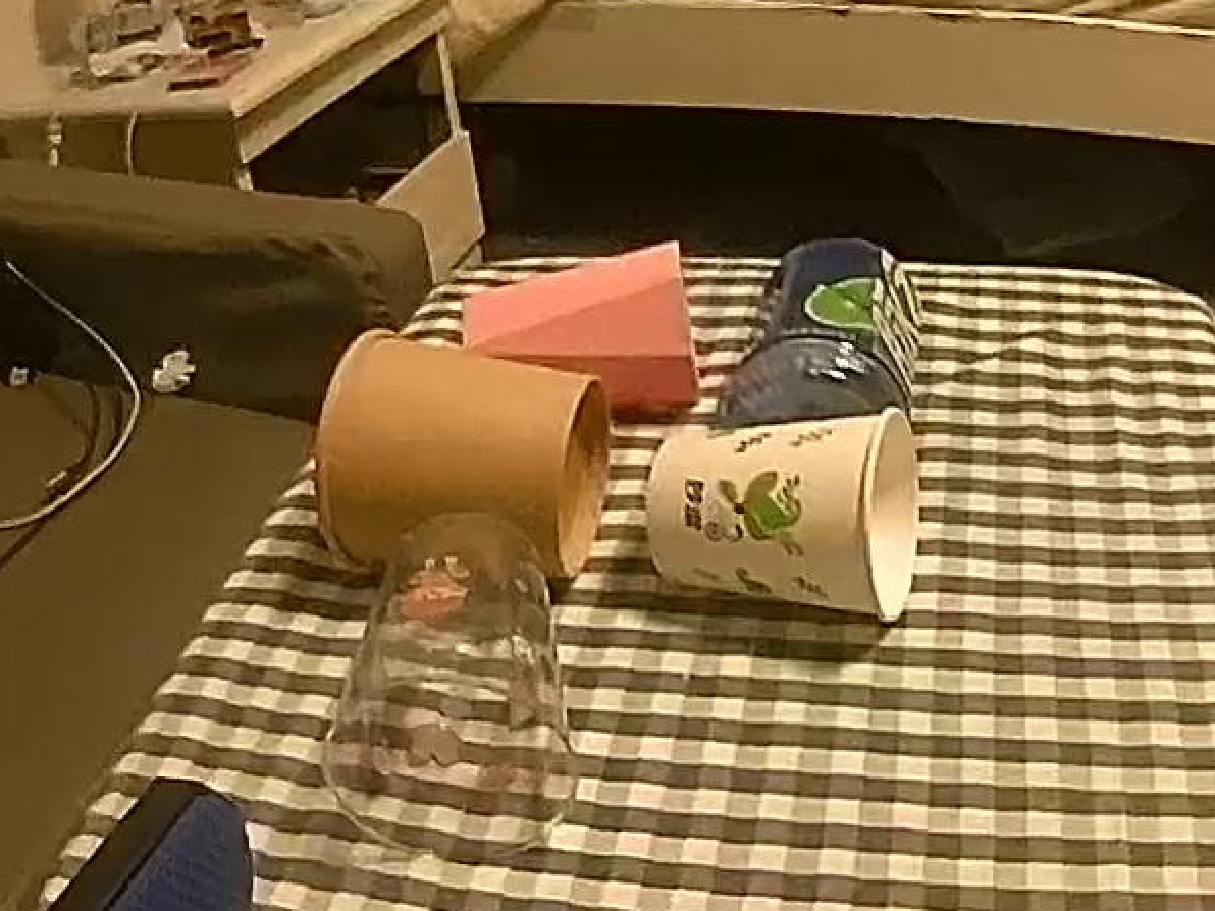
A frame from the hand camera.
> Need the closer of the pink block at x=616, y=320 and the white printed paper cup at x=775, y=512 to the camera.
The white printed paper cup
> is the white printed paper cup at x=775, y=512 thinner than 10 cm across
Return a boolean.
True
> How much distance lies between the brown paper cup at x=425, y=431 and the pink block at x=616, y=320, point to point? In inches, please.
4.6 in
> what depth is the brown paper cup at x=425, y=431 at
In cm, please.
41.0 cm
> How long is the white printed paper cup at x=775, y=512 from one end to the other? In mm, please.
91 mm
